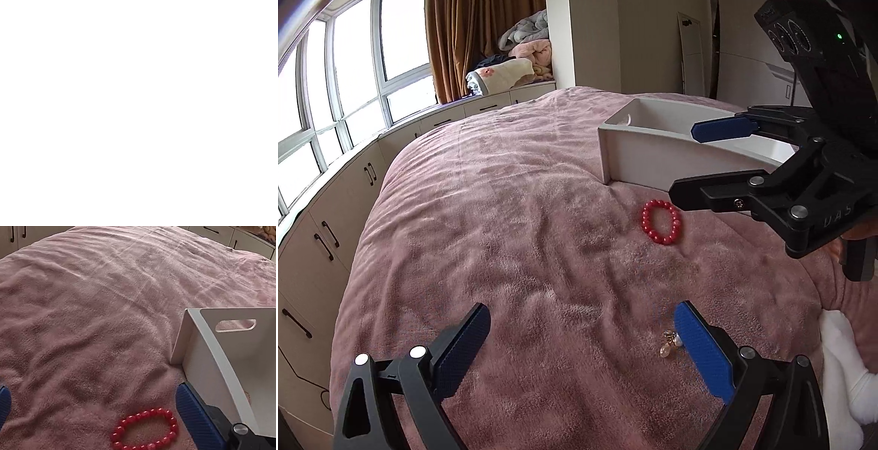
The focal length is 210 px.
Who's farther from the camera here, the surface at (x=149, y=274) or the white bin at (x=207, y=344)?
=> the surface at (x=149, y=274)
Who's farther from the camera here, the surface at (x=188, y=280) or the surface at (x=81, y=376)?
=> the surface at (x=188, y=280)
Who's farther from the camera here, the surface at (x=231, y=384) or the surface at (x=144, y=373)?
=> the surface at (x=144, y=373)
Distance from the surface at (x=188, y=280) to the white bin at (x=207, y=344)?
=> 11.6 in
